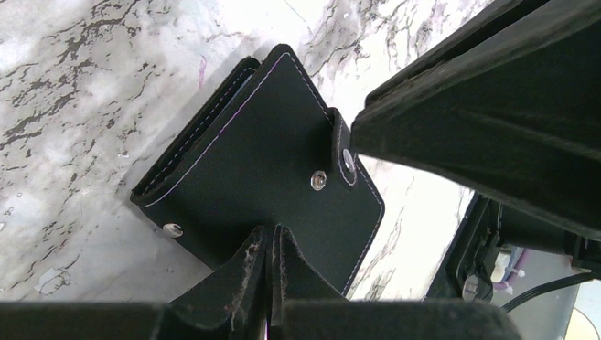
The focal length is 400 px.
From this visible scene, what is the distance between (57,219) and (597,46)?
14.3cm

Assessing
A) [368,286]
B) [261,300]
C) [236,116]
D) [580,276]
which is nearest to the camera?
[261,300]

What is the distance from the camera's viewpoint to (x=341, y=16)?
195 millimetres

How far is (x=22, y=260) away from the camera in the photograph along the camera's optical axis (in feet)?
0.346

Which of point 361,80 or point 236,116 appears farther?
point 361,80

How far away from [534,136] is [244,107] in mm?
88

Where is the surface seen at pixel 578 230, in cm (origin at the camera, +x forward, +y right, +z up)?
(10.8, 7.6, -1.7)

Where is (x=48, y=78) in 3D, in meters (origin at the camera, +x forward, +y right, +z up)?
(0.107, -0.069, 0.025)

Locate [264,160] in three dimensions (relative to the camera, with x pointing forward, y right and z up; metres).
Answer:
(0.146, -0.013, 0.003)

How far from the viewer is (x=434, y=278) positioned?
30.2 centimetres

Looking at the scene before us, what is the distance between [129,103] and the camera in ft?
0.407

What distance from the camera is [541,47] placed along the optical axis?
91 millimetres

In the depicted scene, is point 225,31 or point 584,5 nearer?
point 584,5

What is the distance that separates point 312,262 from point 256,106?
0.071 metres

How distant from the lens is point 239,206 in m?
0.140

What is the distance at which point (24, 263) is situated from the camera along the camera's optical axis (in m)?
0.106

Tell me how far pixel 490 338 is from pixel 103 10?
12.7 cm

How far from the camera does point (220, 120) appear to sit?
13.2 cm

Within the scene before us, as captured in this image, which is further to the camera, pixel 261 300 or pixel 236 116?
pixel 236 116

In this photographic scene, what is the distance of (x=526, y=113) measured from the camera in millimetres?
105

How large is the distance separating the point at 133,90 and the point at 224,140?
3.3 centimetres

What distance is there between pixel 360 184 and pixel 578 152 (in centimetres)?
9.7

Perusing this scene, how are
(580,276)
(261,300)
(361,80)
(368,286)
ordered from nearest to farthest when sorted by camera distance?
(261,300), (361,80), (368,286), (580,276)
